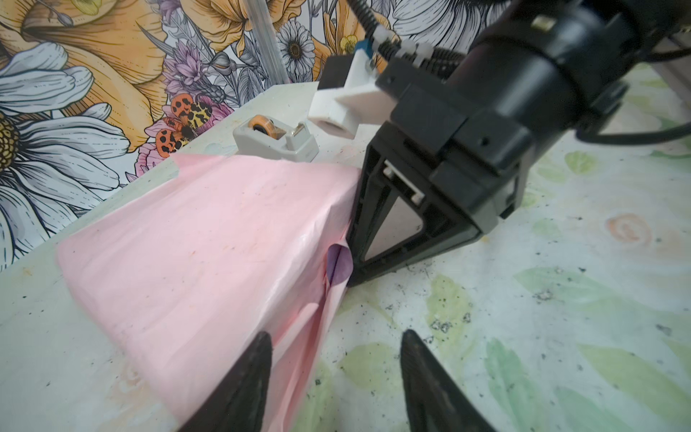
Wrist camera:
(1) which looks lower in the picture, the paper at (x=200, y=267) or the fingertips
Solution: the fingertips
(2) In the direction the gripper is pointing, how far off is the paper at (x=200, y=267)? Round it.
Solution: 4 centimetres
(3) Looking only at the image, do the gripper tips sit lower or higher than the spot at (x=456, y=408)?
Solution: higher
